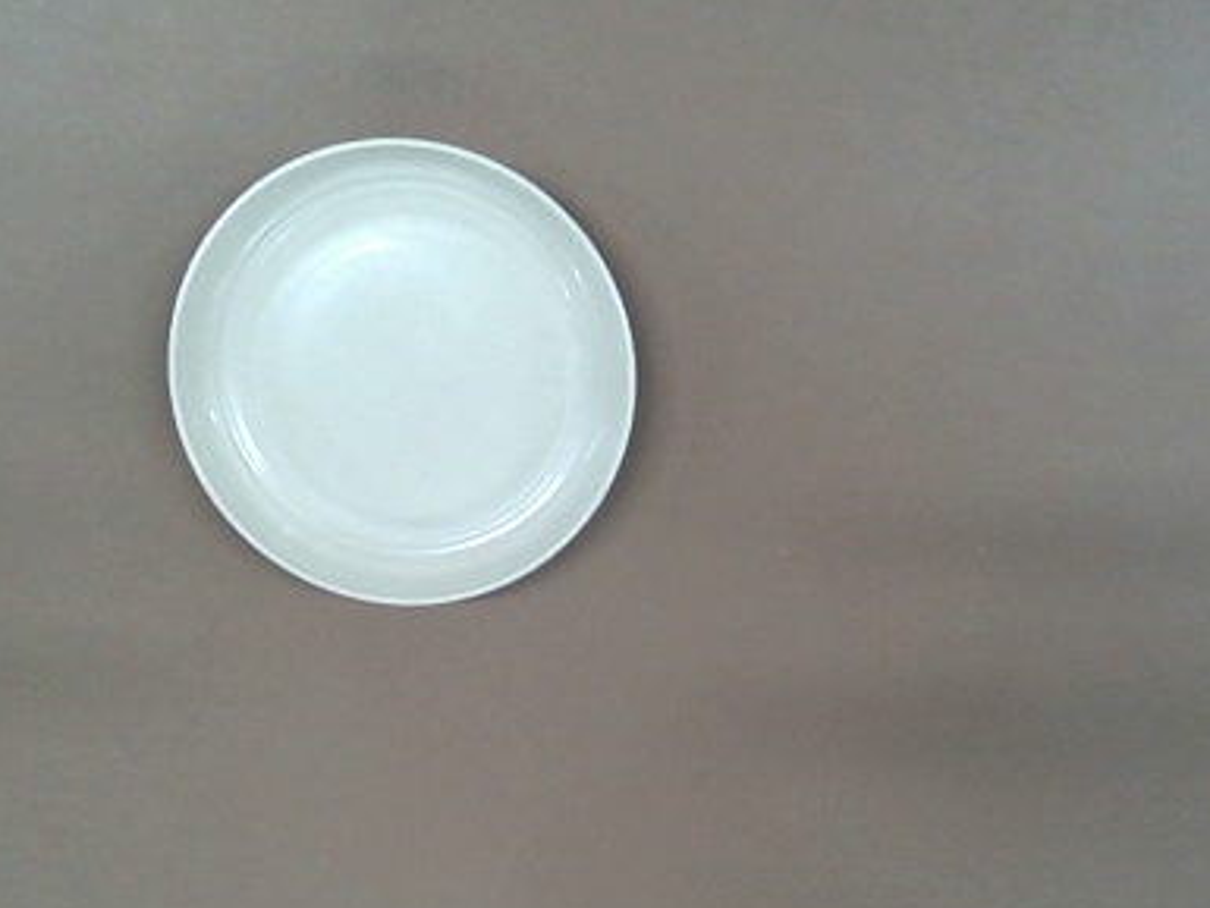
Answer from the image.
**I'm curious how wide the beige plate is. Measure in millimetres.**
199 mm

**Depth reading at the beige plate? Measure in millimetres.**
536 mm

